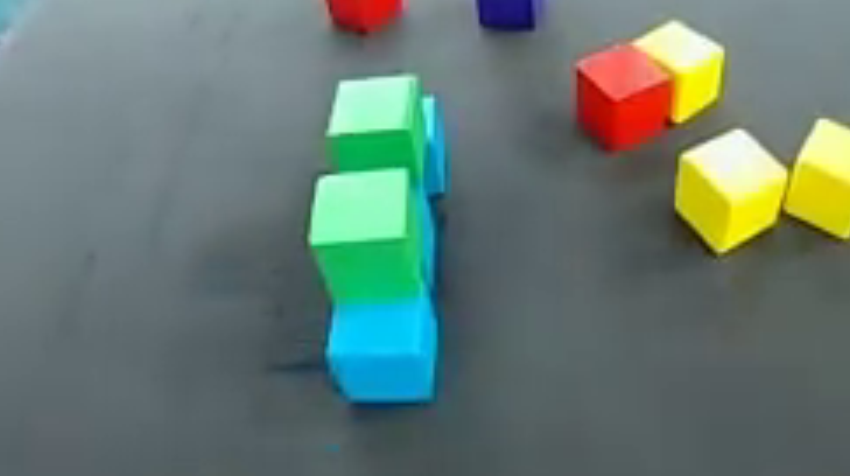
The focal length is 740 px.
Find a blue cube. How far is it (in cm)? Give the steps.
Pixel: (383, 351)
Opposite edges: (327, 351), (435, 351)
Span in the image = 435 - 327 = 108 px
Physical span ≈ 3.5 cm
Distance from the camera = focal length × physical span / span in the image = 740 × 3.5 / 108 = 24.0 cm
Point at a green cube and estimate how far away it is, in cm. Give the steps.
Pixel: (365, 232)
Opposite edges: (362, 171), (370, 300)
Span in the image = √((370 - 362)² + (300 - 171)²) = 129 px
Physical span ≈ 4.1 cm
Distance from the camera = focal length × physical span / span in the image = 740 × 4.1 / 129 = 23.5 cm
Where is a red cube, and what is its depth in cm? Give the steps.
Pixel: (624, 92)
Opposite edges: (578, 98), (669, 98)
Span in the image = 669 - 578 = 91 px
Physical span ≈ 3.9 cm
Distance from the camera = focal length × physical span / span in the image = 740 × 3.9 / 91 = 31.7 cm
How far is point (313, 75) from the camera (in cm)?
36.7
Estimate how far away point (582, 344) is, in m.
0.26
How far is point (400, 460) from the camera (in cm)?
23.5
